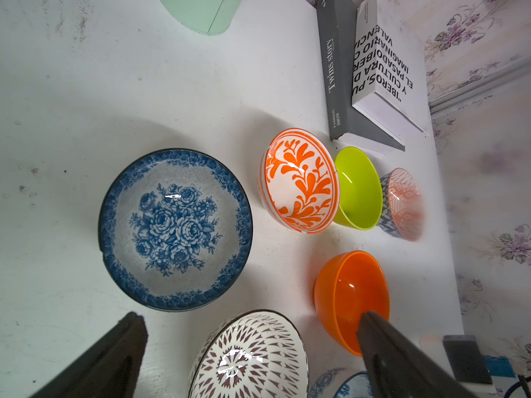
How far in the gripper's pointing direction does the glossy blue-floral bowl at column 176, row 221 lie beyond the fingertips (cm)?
12.2 centimetres.
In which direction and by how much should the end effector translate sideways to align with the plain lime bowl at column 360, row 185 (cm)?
17.1 centimetres to the right.
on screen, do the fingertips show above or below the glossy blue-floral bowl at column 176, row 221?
Below.
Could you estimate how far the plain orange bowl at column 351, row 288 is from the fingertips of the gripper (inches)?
10.7 inches.
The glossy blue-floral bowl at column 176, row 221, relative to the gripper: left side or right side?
Left.
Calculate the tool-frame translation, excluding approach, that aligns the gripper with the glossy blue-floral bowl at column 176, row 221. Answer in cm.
7.5 centimetres to the left, then 3.1 centimetres down.
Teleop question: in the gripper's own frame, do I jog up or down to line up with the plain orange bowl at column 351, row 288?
Down.
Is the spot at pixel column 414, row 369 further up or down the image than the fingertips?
Down.
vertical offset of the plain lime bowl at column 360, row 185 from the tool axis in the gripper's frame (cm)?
6.0 centimetres down.
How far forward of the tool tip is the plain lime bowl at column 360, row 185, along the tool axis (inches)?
10.4 inches.
